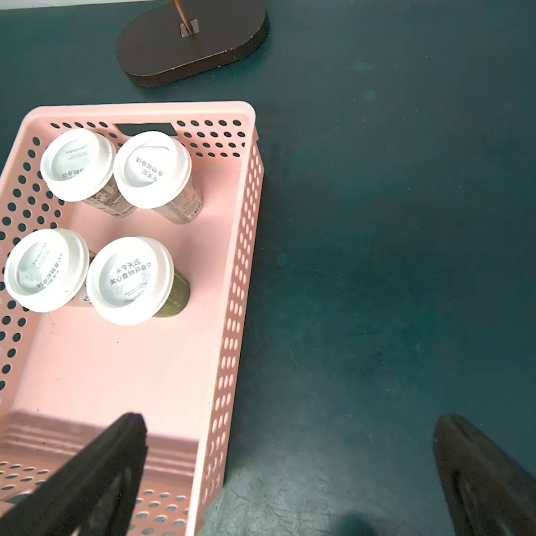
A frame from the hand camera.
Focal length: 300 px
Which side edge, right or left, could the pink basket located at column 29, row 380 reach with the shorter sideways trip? left
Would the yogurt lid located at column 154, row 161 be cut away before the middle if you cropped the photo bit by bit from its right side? no
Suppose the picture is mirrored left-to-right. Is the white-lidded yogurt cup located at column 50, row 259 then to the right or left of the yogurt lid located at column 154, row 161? right
